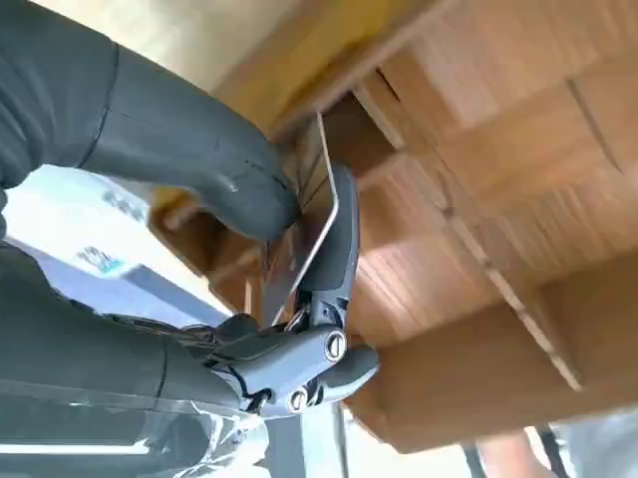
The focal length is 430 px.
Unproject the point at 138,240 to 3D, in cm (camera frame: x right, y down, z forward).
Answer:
(-10.0, 0.1, 23.6)

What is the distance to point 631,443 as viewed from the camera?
675 mm

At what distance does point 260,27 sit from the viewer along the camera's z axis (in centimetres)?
18.5

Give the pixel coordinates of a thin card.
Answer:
(312,224)

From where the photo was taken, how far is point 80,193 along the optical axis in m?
0.204

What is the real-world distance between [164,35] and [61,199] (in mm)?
94

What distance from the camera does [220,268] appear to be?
0.196m

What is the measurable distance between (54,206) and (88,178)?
0.029m

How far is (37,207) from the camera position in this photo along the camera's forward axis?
0.687ft

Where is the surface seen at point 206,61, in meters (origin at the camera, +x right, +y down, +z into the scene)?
(-0.051, -0.081, 0.195)

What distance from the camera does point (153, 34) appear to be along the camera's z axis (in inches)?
7.19

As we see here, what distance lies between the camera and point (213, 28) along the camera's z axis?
0.183m

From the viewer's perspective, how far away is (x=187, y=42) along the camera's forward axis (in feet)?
0.611

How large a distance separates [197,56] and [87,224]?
0.344 ft
